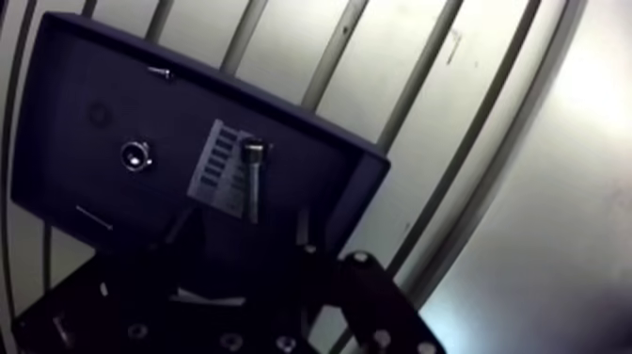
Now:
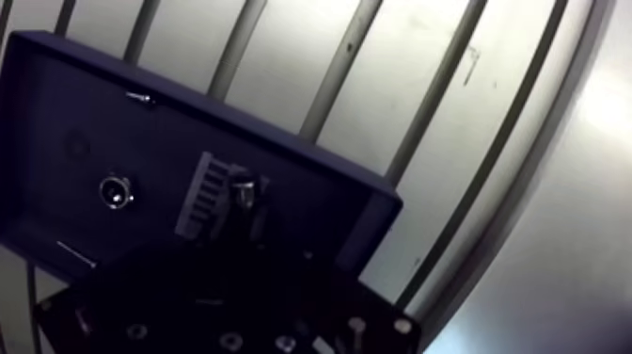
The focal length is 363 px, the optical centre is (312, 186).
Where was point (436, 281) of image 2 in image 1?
[426, 245]
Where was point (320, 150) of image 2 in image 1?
[319, 118]
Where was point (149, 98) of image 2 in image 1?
[168, 72]
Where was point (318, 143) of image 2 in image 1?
[317, 113]
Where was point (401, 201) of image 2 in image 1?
[389, 162]
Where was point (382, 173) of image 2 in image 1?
[374, 141]
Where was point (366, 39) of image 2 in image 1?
[359, 22]
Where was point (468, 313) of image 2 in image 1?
[457, 278]
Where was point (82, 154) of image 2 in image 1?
[104, 123]
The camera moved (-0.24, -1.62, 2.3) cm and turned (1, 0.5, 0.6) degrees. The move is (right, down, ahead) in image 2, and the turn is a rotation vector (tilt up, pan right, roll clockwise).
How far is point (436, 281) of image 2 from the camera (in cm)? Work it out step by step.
Same point in image 1: (426, 245)
Lens distortion: too large to triangulate
Depth ~ 21.6 cm
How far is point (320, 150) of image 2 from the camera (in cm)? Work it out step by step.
Same point in image 1: (319, 118)
Lens distortion: small
Without the rotation = (319, 118) rotated by (-1, -0.5, -0.6) degrees = (315, 124)
Disparity in y = 124 - 150 = -26 px
Pixels from centre = 124 - 186 = -62 px
Depth = (focal length * move down - pixels from centre * move ahead) / disparity = (363 * (-1.62) - (-62) * 2.3) / (-26) = (-588.06 - (-142.6)) / (-26) = -445.46 / (-26) = 17.1 cm
